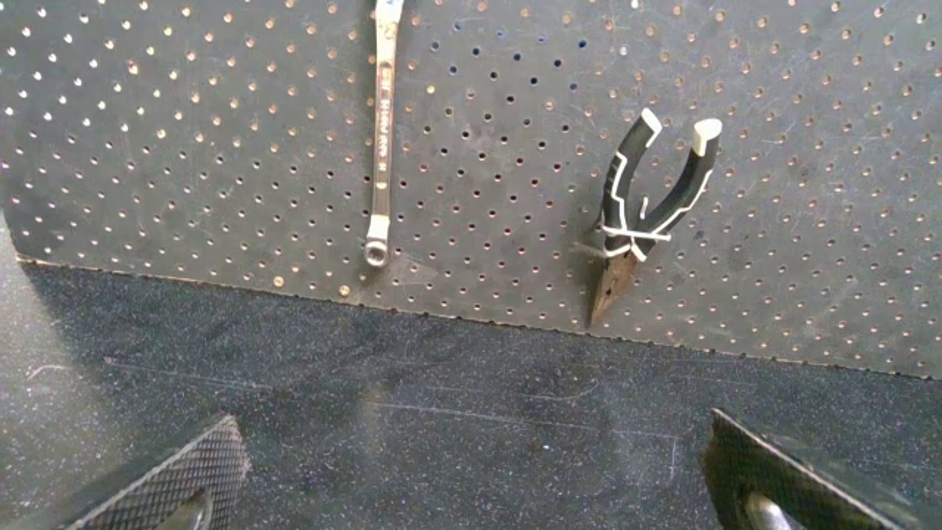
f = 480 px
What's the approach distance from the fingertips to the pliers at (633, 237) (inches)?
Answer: Around 8.7 in forward.
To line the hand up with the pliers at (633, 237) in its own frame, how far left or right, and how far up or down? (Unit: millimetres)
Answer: You'd move 107 mm right and 47 mm down.
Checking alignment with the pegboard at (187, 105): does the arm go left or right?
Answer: My answer: left.
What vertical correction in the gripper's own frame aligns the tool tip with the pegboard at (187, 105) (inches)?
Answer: Go 1.2 in up.
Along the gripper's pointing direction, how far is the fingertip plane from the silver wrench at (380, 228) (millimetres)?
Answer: Around 252 mm to go.
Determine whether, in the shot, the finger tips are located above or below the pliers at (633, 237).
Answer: In the shot, the finger tips are below the pliers at (633, 237).
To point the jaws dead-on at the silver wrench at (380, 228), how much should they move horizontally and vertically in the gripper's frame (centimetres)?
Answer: Shift 6.7 cm left and 5.5 cm down.
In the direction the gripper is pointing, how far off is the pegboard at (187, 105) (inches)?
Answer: It's 10.3 in.
